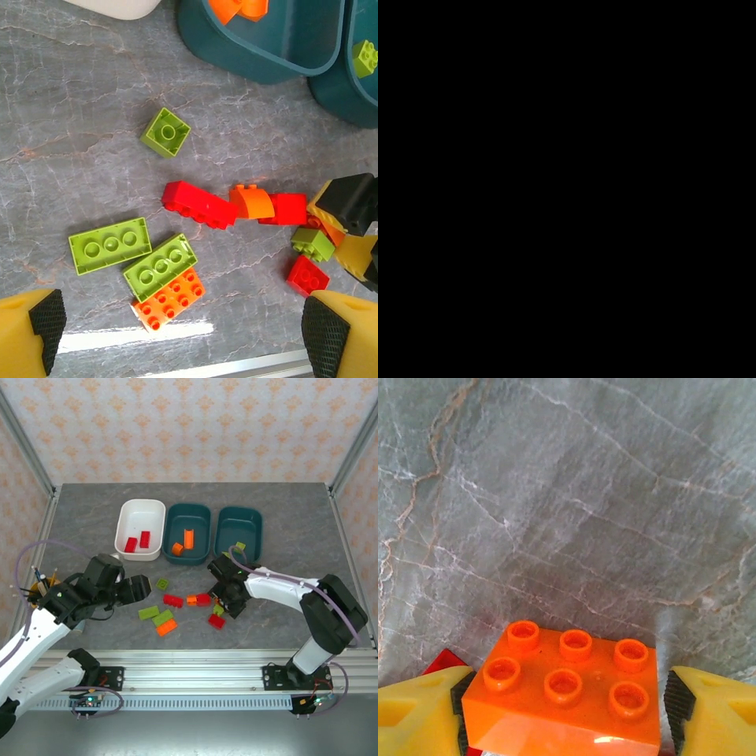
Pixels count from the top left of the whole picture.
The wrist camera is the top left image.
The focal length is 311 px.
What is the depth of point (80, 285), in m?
0.254
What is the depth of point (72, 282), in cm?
25.1
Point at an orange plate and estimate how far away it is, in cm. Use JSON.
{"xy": [168, 295], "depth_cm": 27.5}
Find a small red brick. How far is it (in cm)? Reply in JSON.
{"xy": [307, 276], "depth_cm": 33.1}
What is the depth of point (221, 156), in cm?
31.8
